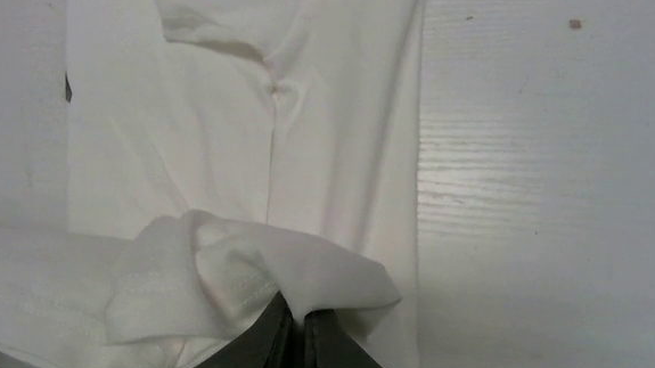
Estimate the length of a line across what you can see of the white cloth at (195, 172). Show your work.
True size ≈ 22.1 cm
Opposite edges: (70, 172), (415, 172)
Apparent size = 415 − 70 = 345 px
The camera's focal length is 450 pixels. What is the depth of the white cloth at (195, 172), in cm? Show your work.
Distance = focal length × true size ÷ apparent size = 450 × 22.1 ÷ 345 = 28.8 cm
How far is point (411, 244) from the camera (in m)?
0.254
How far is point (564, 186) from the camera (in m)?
0.240
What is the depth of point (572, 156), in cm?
23.9
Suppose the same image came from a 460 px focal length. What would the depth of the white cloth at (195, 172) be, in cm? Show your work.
Distance = focal length × true size ÷ apparent size = 460 × 22.1 ÷ 345 = 29.5 cm
